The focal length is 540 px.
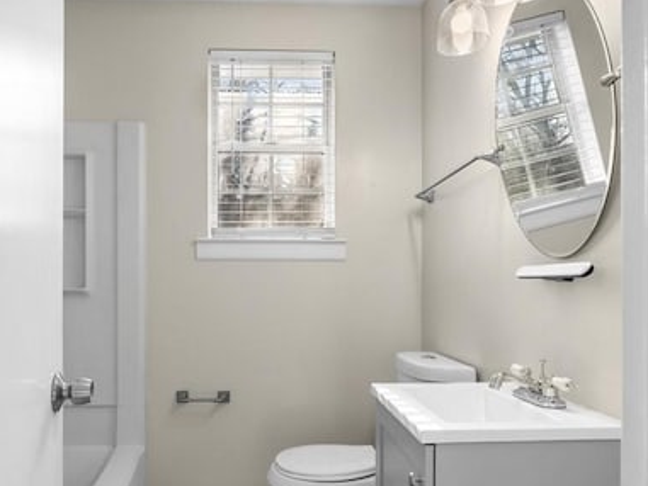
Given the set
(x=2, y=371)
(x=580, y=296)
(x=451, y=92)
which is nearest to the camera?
(x=2, y=371)

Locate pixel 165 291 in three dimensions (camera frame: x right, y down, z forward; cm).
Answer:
(-74, 23, 246)

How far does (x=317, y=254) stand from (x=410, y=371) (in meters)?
0.71

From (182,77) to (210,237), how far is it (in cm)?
76

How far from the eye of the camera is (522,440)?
1146 mm

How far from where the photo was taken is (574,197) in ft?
4.64

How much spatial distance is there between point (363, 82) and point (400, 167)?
0.44 metres

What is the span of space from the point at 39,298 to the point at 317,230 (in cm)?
182

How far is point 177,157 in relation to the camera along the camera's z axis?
98.6 inches

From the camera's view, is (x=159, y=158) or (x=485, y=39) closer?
(x=485, y=39)

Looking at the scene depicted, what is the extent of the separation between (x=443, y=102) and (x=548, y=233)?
1026mm

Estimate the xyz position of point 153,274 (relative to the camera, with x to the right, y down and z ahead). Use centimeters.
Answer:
(-80, 15, 246)

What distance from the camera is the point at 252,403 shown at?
245 centimetres

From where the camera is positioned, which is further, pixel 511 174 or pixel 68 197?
pixel 68 197

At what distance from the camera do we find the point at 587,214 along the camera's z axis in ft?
4.46

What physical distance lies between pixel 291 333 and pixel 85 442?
1.08 m

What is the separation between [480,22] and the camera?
1684 millimetres

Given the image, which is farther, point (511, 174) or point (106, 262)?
point (106, 262)

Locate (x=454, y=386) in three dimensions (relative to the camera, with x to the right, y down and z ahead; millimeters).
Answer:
(395, 441, 1651)

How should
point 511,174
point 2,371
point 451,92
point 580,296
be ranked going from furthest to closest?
point 451,92, point 511,174, point 580,296, point 2,371

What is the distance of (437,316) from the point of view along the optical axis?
7.73 ft

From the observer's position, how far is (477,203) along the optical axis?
6.50 ft

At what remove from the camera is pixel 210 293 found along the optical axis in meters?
2.48
